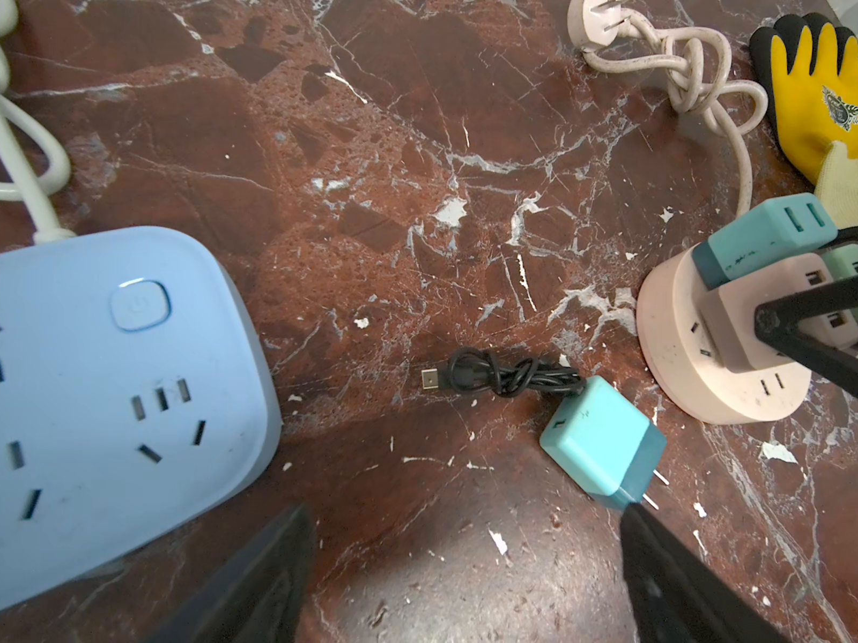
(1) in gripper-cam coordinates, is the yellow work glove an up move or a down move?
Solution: up
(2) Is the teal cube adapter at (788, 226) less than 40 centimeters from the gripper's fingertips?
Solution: yes
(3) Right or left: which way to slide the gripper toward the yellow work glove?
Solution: right
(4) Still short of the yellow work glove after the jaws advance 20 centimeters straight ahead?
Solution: yes
